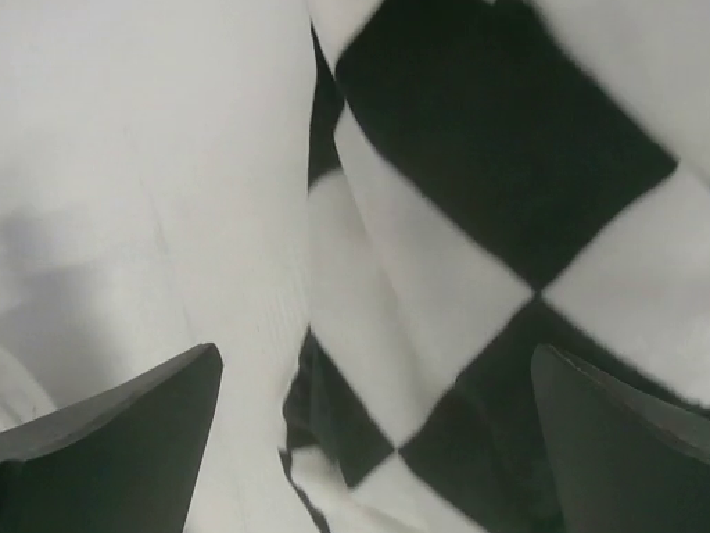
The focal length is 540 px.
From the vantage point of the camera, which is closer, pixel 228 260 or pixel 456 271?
pixel 456 271

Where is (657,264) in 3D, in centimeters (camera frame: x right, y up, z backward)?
(13.6, 0.1, -23.7)

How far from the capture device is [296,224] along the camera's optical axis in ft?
1.23

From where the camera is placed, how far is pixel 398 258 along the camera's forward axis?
28.8 centimetres

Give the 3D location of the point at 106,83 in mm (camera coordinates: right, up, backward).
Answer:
(-187, 137, -421)

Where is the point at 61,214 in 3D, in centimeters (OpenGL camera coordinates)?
(-24.0, 4.2, -45.4)

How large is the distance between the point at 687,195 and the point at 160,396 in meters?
0.23

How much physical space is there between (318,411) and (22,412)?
17.5cm

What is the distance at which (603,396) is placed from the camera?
0.330ft

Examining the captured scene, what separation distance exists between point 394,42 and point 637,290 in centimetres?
16.6

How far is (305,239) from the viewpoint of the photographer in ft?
1.23

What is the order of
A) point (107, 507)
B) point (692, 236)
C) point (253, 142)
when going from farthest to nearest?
point (253, 142) > point (692, 236) > point (107, 507)

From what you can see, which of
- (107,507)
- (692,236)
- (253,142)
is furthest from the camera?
(253,142)

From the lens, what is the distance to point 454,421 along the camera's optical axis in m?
0.29

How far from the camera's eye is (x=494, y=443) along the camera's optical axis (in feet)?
0.93

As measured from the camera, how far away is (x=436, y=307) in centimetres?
28.1

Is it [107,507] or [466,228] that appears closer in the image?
[107,507]

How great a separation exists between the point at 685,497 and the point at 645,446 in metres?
0.01

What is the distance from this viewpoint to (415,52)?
267 millimetres

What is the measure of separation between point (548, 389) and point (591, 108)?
154mm

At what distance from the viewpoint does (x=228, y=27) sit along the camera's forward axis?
0.38 m

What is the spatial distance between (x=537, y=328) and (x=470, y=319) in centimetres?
3.3

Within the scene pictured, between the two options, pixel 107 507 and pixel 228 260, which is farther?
pixel 228 260
